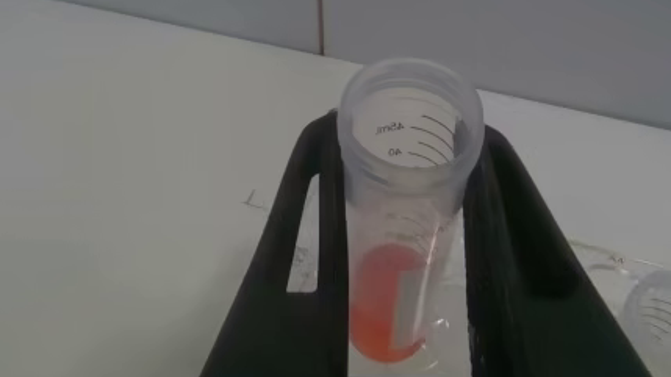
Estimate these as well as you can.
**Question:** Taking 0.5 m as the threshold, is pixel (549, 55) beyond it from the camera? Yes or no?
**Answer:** no

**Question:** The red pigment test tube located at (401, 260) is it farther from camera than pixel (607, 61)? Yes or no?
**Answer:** no

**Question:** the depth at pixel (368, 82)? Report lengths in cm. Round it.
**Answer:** 12 cm

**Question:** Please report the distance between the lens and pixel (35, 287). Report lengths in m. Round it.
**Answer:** 0.28 m

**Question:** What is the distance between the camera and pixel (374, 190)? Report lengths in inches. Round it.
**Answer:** 4 in

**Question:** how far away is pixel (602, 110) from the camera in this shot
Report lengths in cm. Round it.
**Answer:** 36 cm

